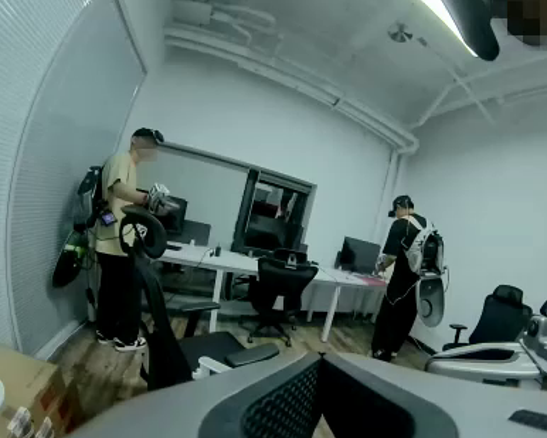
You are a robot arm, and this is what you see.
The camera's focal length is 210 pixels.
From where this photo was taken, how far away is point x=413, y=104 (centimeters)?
253.8 cm
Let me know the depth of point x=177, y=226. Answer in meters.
2.162 m
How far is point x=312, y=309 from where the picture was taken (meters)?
2.650 m
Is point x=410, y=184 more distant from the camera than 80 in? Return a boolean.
True
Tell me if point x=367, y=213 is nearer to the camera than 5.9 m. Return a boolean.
True
